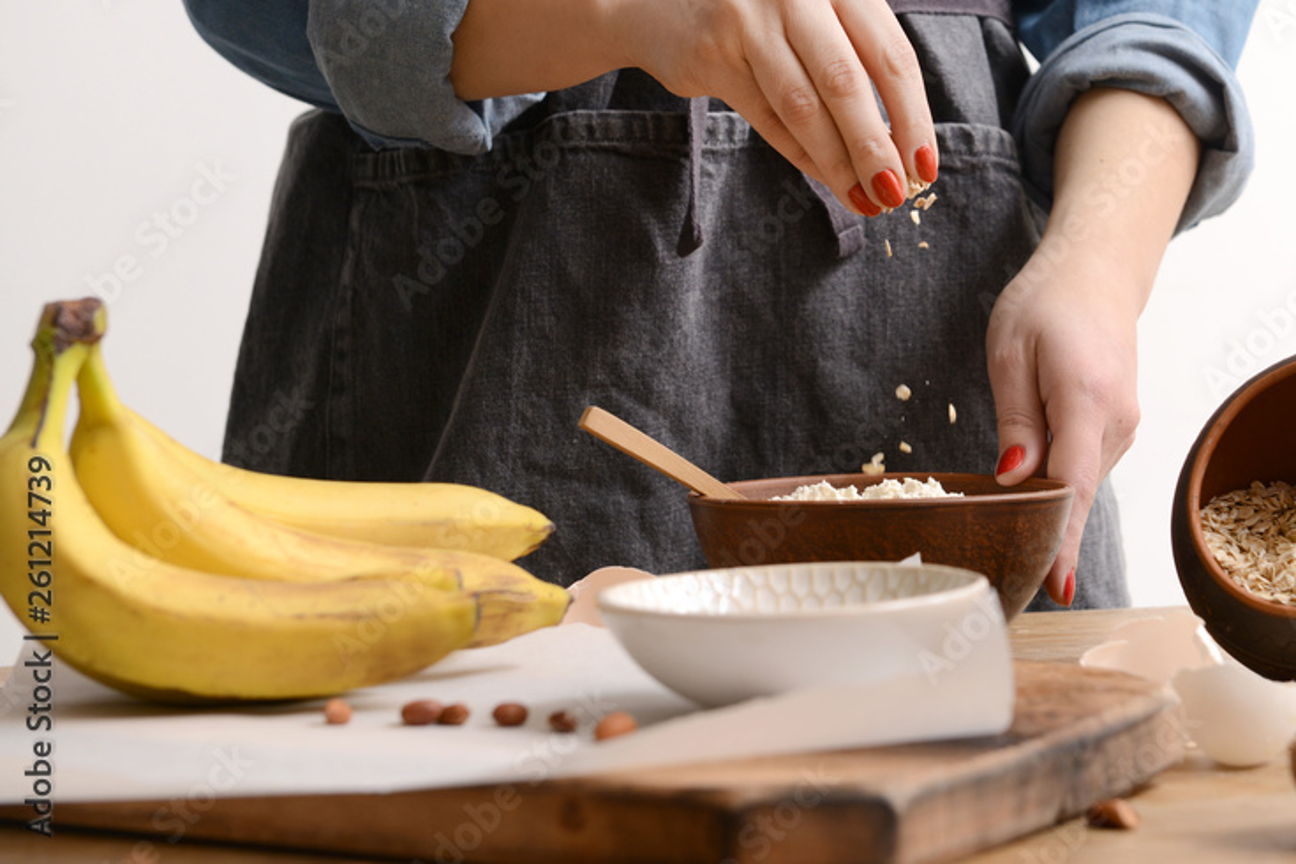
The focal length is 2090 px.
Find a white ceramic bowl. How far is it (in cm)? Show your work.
Pixel: (792, 623)
Edge pixels: (619, 637), (1000, 612)
Size in pixels = √((1000 - 619)² + (637 - 612)²) = 382 px
True size ≈ 11.1 cm
Distance = focal length × true size / size in pixels = 2090 × 11.1 / 382 = 60.7 cm
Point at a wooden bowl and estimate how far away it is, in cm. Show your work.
Pixel: (893, 526)
Edge pixels: (692, 519), (1062, 533)
Size in pixels = √((1062 - 692)² + (533 - 519)²) = 370 px
True size ≈ 13.3 cm
Distance = focal length × true size / size in pixels = 2090 × 13.3 / 370 = 75.1 cm
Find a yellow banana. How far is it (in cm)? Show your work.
Pixel: (251, 540)
Edge pixels: (71, 452), (551, 625)
Size in pixels = √((551 - 71)² + (625 - 452)²) = 510 px
True size ≈ 16.7 cm
Distance = focal length × true size / size in pixels = 2090 × 16.7 / 510 = 68.4 cm
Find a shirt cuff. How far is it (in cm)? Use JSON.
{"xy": [409, 9], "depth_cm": 89.8}
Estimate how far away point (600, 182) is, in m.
1.023
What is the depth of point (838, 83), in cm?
81.7
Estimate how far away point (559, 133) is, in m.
1.024
